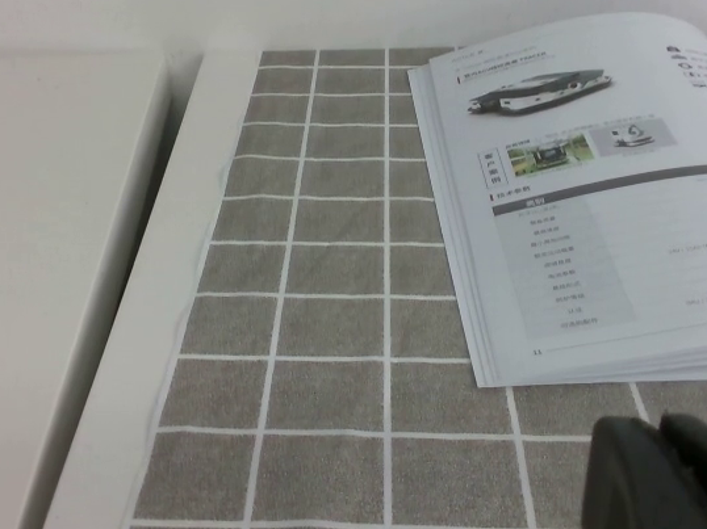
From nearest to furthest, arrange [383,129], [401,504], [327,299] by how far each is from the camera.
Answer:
[401,504] < [327,299] < [383,129]

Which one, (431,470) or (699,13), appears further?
(699,13)

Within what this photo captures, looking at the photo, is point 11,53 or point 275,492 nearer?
point 275,492

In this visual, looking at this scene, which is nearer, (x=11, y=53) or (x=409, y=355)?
(x=409, y=355)

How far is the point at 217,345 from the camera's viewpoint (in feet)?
1.142

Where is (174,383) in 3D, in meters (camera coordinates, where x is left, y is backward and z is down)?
(0.075, -0.331, 0.050)

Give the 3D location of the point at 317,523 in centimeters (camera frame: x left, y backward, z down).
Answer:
(1.3, -27.8, 9.1)

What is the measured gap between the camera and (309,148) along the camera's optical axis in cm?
47.5

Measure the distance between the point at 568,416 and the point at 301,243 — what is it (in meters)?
0.159

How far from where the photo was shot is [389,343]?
347 mm

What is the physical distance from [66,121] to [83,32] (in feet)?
0.307

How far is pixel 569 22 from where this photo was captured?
1.752ft

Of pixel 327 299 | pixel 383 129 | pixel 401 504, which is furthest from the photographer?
pixel 383 129

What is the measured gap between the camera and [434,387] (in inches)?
12.85

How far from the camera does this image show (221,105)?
1.704 ft

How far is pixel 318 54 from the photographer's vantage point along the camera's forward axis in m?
0.573

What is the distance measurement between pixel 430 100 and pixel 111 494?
32.3cm

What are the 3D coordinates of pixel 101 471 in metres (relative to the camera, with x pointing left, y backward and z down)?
(0.095, -0.298, 0.078)

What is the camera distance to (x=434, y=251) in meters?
0.396

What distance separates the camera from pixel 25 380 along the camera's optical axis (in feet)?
1.101

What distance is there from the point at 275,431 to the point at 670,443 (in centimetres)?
22.6

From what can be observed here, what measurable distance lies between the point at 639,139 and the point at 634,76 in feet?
0.216
